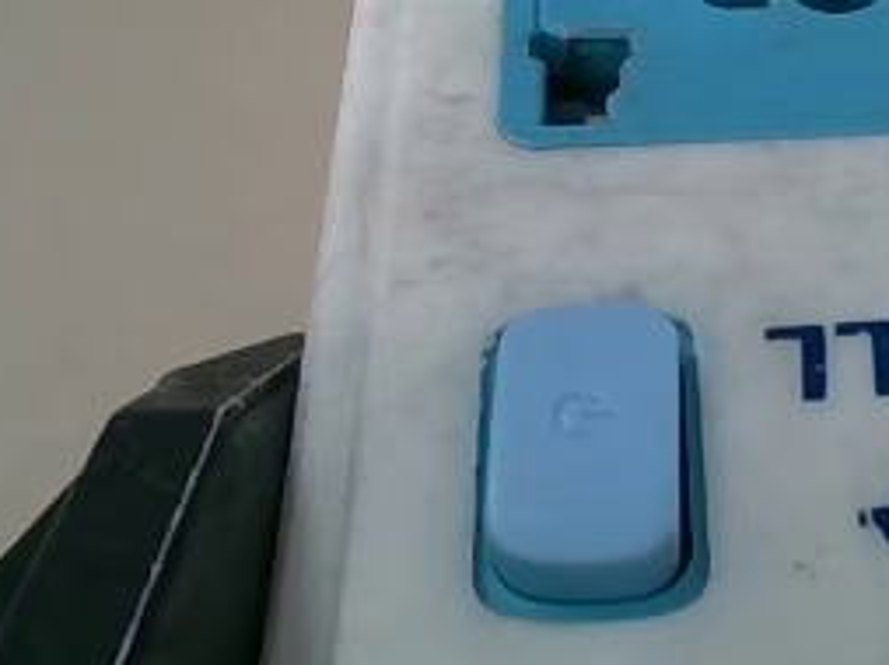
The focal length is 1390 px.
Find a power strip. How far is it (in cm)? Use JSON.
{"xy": [775, 540], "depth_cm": 7.4}
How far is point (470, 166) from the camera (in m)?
0.090
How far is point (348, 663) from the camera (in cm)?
6.9
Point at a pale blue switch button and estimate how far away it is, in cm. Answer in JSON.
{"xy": [582, 505], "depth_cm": 7.3}
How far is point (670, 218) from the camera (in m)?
0.086
